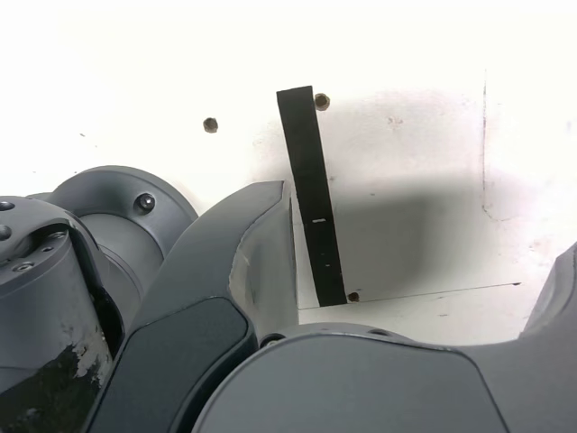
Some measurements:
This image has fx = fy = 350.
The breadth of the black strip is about 0.7 inches.
